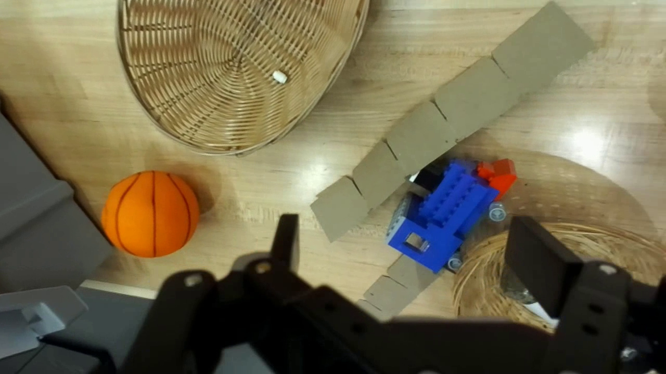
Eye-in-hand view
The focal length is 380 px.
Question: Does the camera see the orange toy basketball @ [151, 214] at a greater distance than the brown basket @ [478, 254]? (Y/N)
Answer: Y

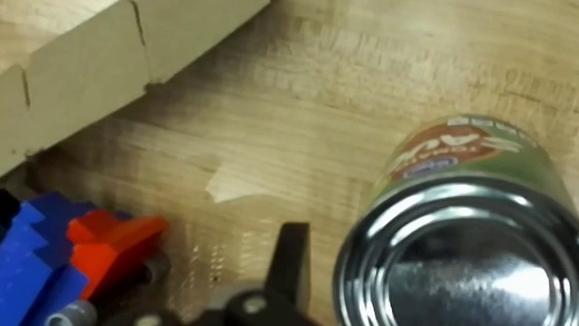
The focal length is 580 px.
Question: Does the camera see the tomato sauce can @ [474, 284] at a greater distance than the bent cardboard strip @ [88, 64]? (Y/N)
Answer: N

